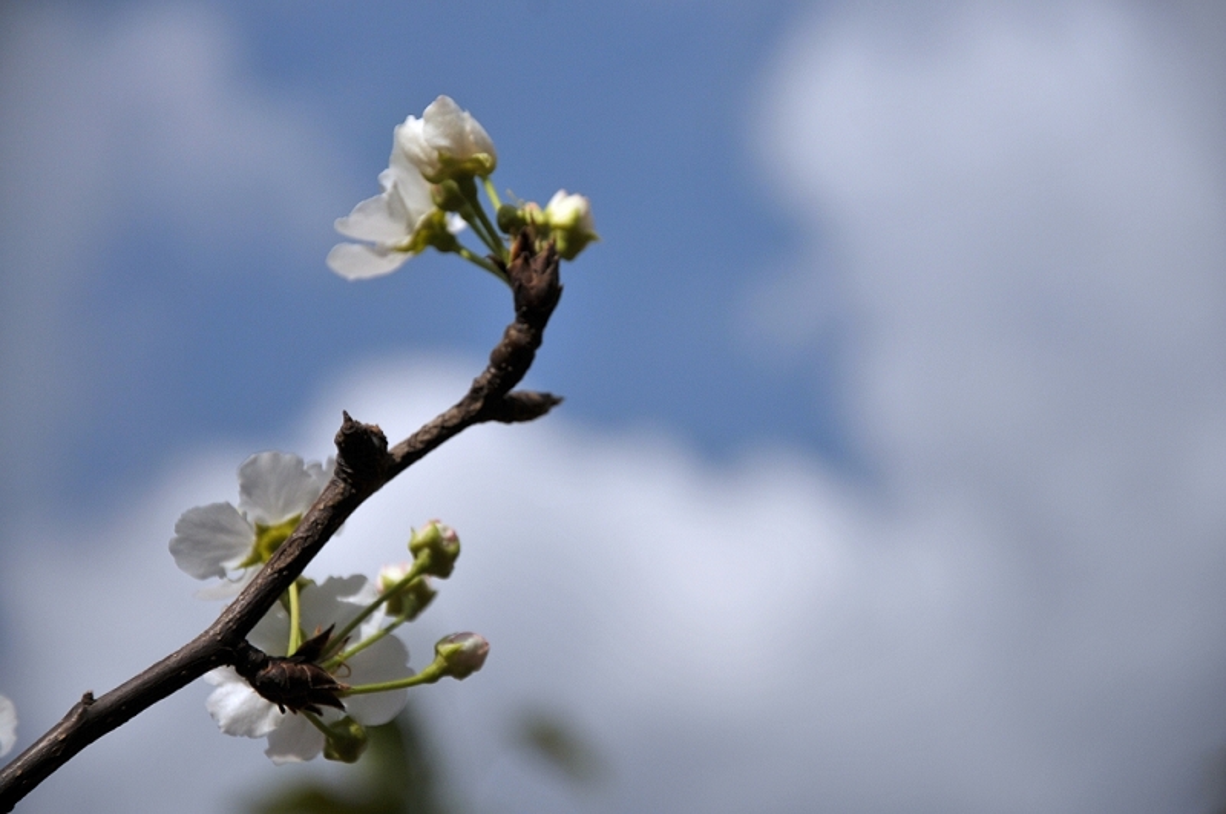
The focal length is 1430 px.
Looking at the picture, what's the actual width of the small branch knot located at (291,676)? Tell me briefly.
About 0.3 inches.
Give me the width of the white blossom located at (357,670), please. Answer in a sentence.
It's about 1.0 inches across.
How far does the small branch knot located at (291,676) extend at its longest? Answer in a sentence.
It measures roughly 0.5 inches.
Need depth of the white blossom located at (357,670) from the camera. Tell me briefly.
Looks like 7.6 inches.
